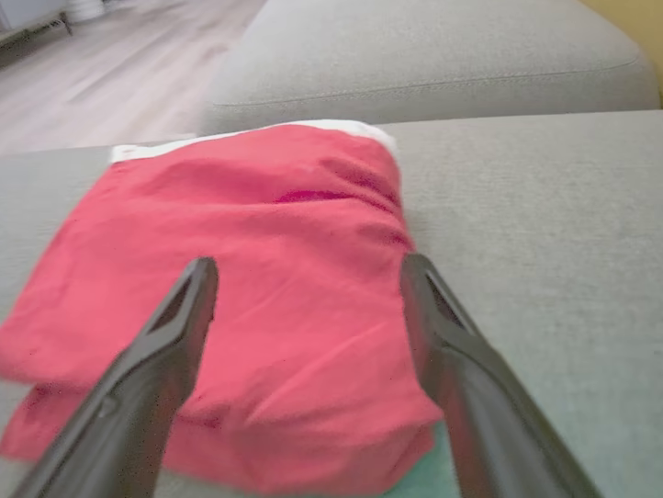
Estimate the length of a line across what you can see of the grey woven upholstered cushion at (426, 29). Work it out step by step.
Actual size ~ 49.9 cm
Edge pixels: (241, 39), (605, 20)
Size in pixels = sqrt((605 - 241)**2 + (39 - 20)**2) = 364 px
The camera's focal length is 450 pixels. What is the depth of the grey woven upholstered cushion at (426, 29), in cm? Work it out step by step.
Distance = focal length * actual size / size in pixels = 450 * 49.9 / 364 = 61.7 cm
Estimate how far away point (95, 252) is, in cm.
19.5
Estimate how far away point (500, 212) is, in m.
0.235
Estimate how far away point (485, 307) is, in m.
0.188
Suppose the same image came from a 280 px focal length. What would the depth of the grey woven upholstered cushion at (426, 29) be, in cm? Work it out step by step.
Distance = focal length * actual size / size in pixels = 280 * 49.9 / 364 = 38.4 cm
